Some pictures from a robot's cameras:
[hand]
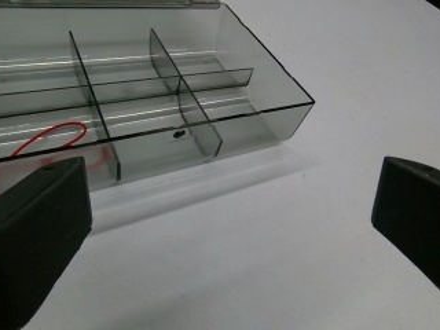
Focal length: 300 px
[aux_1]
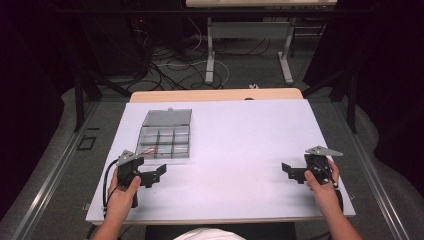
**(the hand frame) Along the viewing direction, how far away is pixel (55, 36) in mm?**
203

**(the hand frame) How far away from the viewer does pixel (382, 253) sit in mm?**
182

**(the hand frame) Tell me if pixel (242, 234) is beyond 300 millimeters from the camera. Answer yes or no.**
no

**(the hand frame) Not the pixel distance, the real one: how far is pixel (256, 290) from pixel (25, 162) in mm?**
119

